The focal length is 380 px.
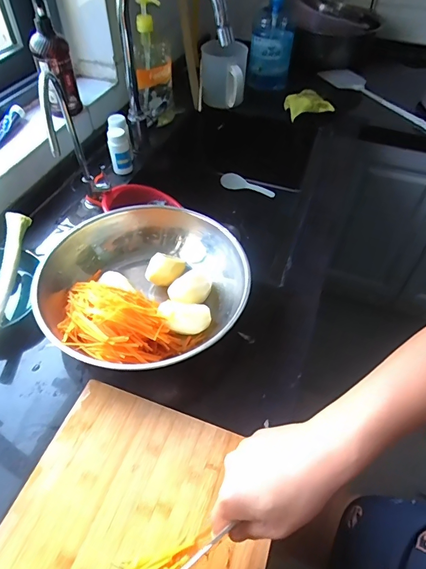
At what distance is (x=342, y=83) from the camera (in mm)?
1231

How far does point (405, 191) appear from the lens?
1142 mm

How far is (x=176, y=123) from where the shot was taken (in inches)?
45.25

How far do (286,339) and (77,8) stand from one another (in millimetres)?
844

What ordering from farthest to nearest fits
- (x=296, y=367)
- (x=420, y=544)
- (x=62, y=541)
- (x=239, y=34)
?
1. (x=239, y=34)
2. (x=296, y=367)
3. (x=420, y=544)
4. (x=62, y=541)

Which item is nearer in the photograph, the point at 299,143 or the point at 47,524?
the point at 47,524

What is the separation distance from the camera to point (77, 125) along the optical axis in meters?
0.870

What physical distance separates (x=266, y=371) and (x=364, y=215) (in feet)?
2.839

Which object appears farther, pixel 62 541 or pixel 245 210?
pixel 245 210

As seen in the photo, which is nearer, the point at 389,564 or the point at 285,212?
the point at 389,564

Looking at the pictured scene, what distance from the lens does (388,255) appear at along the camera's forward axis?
4.282ft

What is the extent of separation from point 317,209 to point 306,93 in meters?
0.346

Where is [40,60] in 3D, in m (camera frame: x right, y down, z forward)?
(-0.339, -0.438, 0.752)

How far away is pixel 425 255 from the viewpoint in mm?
1253

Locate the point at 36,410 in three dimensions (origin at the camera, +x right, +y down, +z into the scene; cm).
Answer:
(-23.4, 16.6, 50.7)

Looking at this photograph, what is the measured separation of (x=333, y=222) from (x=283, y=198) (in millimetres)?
232

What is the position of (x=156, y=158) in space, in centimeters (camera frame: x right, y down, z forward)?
(-18.8, -41.5, 126.7)

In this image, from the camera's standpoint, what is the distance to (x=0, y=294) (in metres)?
0.572

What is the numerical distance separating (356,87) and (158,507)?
1.271 meters

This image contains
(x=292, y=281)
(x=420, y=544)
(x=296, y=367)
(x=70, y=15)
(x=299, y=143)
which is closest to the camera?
(x=420, y=544)

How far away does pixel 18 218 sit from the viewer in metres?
0.662

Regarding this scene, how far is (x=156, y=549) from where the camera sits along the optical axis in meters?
0.389

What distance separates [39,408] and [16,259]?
0.815ft
